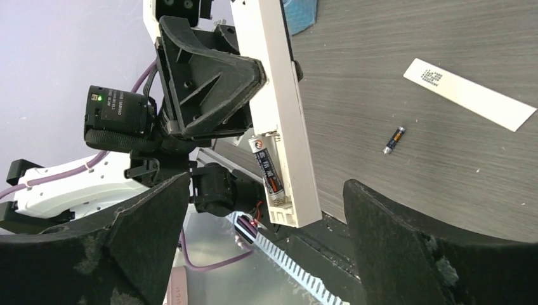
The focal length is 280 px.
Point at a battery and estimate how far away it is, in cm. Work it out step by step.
Position in the image: (400, 130)
Opposite edges: (385, 154), (403, 127)
Size in the image = sqrt((403 - 385)**2 + (154 - 127)**2) = 32 px
Actual size ~ 4.3 cm
Depth = focal length * actual size / size in the image = 280 * 4.3 / 32 = 37.6 cm
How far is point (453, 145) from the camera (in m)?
0.329
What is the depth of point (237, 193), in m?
0.529
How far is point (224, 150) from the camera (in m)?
0.726
